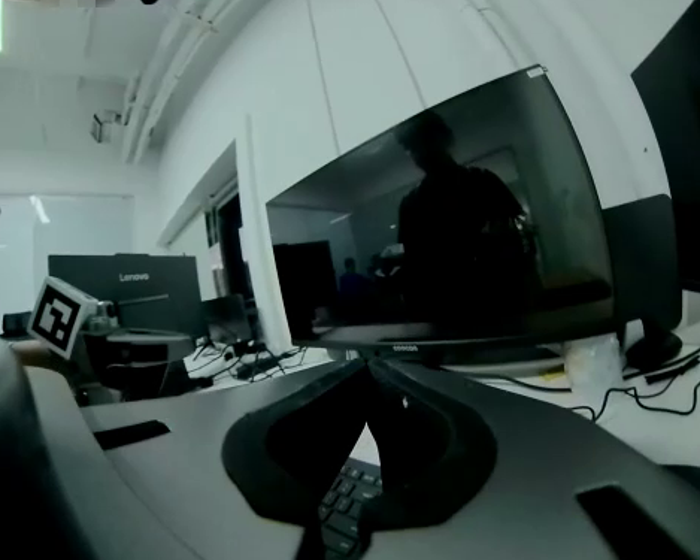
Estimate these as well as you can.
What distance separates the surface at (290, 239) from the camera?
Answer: 49.8 cm, roughly.
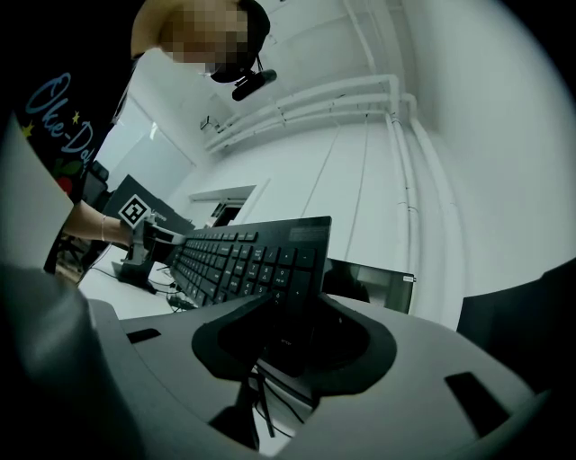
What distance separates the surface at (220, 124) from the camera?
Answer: 226.5 cm, roughly.
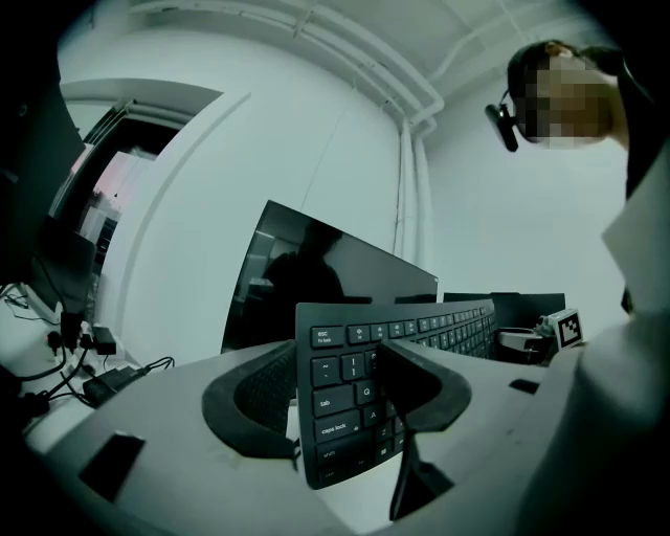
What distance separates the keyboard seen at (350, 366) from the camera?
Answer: 8.6 cm, roughly.
